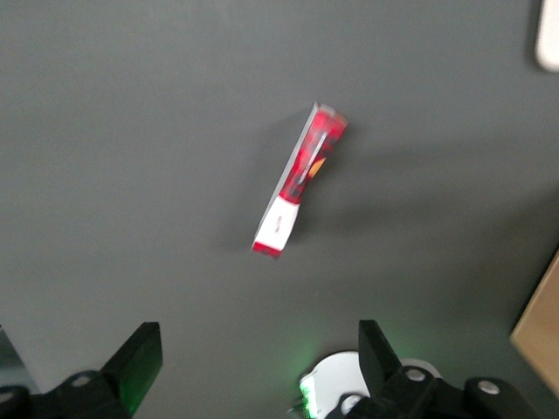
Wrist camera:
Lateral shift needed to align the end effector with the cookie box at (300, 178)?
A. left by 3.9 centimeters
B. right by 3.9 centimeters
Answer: B
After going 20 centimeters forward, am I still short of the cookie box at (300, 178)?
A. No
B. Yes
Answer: B
